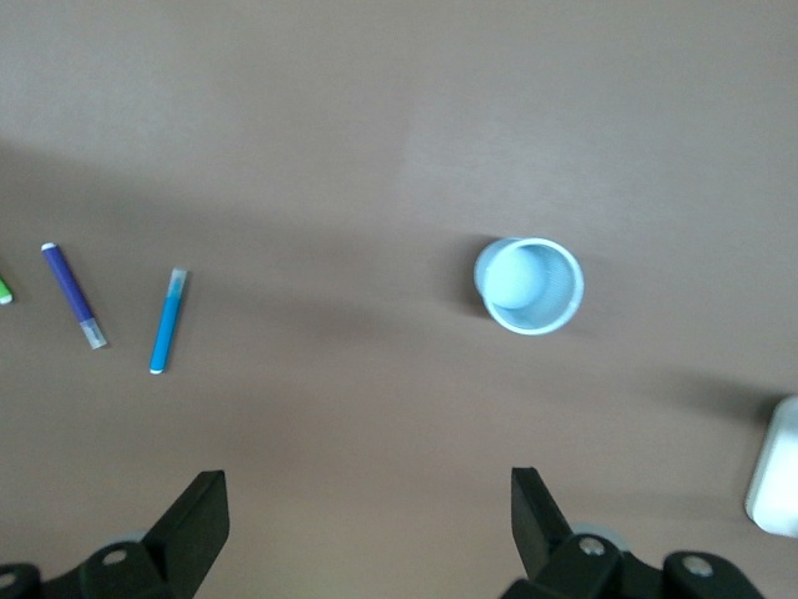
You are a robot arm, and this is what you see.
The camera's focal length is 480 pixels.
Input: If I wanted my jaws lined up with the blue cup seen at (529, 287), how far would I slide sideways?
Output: Right 6.1 in
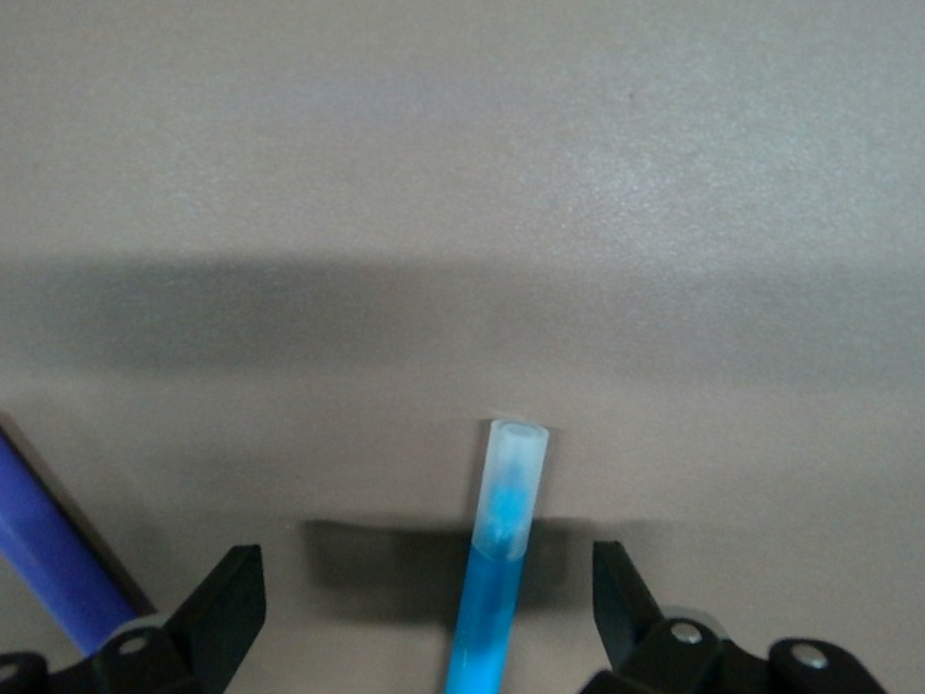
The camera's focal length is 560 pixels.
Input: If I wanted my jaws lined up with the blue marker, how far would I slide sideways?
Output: Right 0.8 in
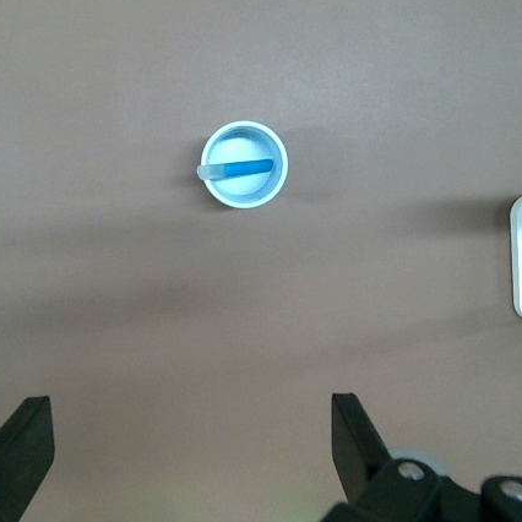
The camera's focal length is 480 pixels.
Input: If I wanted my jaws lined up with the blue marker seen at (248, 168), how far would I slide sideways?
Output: Right 1.7 in
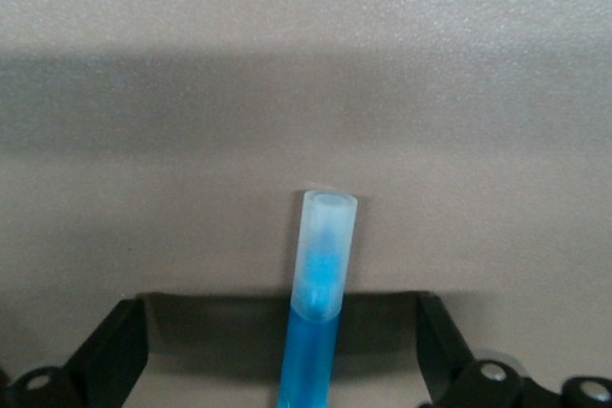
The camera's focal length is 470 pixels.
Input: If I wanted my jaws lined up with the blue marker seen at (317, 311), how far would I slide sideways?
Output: Right 0.5 in
